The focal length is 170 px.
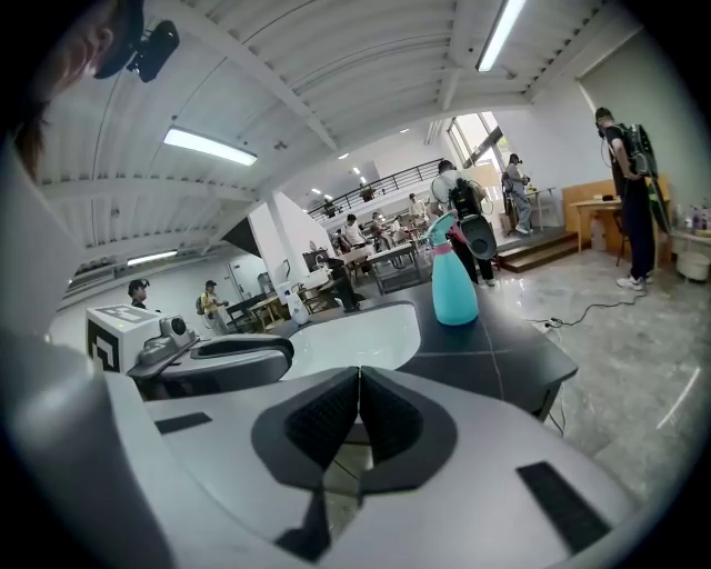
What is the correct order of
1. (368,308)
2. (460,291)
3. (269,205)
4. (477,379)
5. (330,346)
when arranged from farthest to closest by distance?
(269,205), (368,308), (330,346), (460,291), (477,379)

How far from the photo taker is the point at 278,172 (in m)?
2.614

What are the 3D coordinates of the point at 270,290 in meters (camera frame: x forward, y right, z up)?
(4.182, -2.332, -0.191)

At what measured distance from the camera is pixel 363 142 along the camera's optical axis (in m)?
2.303

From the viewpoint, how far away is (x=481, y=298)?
1.127 ft

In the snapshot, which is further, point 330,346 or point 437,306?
point 330,346

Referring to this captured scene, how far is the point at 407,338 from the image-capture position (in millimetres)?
337

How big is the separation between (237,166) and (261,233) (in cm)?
174.1

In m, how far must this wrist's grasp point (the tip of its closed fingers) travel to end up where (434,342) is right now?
0.231

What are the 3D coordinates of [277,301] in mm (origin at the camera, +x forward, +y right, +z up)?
(3556, -1818, -412)

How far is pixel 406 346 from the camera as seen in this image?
1.017ft

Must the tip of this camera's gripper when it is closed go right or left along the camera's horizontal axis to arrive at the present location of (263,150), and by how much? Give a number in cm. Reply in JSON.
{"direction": "left", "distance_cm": 139.6}

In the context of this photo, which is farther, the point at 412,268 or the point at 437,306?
the point at 412,268

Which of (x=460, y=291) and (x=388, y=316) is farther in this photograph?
(x=388, y=316)

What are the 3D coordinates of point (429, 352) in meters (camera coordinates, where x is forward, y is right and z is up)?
(0.258, 0.121, -0.117)

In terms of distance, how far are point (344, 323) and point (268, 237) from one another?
3952mm

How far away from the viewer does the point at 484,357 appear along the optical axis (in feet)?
0.643

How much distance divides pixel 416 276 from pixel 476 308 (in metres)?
2.525

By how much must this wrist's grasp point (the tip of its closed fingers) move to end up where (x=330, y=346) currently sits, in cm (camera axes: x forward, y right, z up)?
(31.7, -6.5, -11.2)

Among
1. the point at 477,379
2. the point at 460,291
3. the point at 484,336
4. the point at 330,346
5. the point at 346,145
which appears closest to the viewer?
the point at 477,379

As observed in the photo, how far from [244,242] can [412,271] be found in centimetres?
440.2

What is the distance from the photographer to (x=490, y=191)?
3632 mm

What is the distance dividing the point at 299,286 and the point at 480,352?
2812 mm

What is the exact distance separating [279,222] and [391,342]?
129.88 inches

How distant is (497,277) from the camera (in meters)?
2.028

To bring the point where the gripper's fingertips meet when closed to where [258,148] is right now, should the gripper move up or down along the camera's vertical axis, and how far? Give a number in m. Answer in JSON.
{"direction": "up", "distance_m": 2.011}

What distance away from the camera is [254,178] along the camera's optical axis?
249.9 centimetres
